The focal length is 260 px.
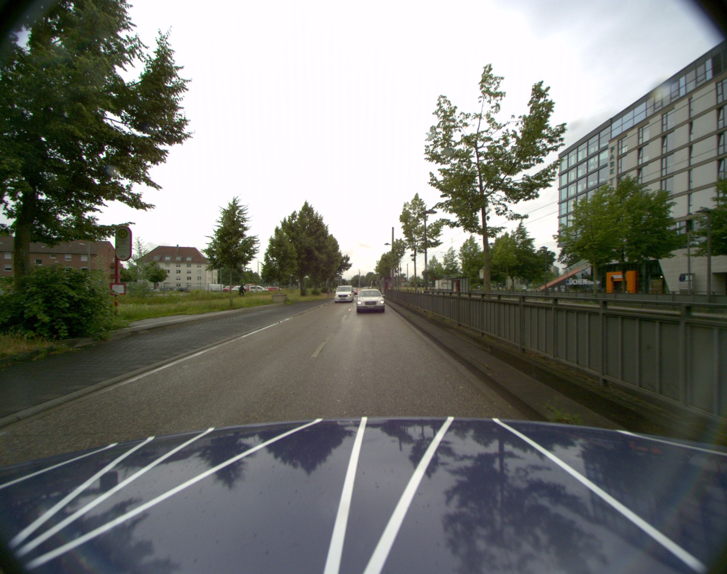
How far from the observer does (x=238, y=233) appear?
53.7 feet

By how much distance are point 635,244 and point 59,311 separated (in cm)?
3824

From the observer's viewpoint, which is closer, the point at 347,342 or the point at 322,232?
the point at 347,342

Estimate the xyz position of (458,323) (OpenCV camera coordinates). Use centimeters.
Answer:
(252, 90, 686)

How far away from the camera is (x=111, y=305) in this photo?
854cm

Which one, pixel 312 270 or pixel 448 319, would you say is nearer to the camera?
pixel 448 319

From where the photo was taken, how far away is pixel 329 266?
44.3m

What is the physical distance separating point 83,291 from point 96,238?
2.23 m

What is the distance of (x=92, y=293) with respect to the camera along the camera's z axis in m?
7.06

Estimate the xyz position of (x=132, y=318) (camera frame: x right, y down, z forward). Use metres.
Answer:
(-10.42, 1.29, 11.43)

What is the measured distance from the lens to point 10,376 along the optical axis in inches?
188

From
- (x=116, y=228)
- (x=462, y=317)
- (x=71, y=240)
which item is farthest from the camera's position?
(x=116, y=228)

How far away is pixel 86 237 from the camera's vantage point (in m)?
8.21

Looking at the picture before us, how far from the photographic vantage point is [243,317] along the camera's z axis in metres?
14.3

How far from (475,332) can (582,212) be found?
16816 millimetres

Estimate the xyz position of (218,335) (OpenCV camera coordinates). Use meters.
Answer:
(-5.27, 1.62, 9.16)

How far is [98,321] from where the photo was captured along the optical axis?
6.82m

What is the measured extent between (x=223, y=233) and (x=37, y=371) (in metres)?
11.9

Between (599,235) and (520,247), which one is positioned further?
(520,247)

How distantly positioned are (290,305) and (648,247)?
34.7 m

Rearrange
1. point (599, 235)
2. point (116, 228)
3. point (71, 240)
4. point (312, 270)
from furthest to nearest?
point (312, 270) > point (599, 235) > point (116, 228) > point (71, 240)

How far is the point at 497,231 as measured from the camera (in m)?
7.24

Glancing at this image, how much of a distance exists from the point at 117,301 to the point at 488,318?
973cm
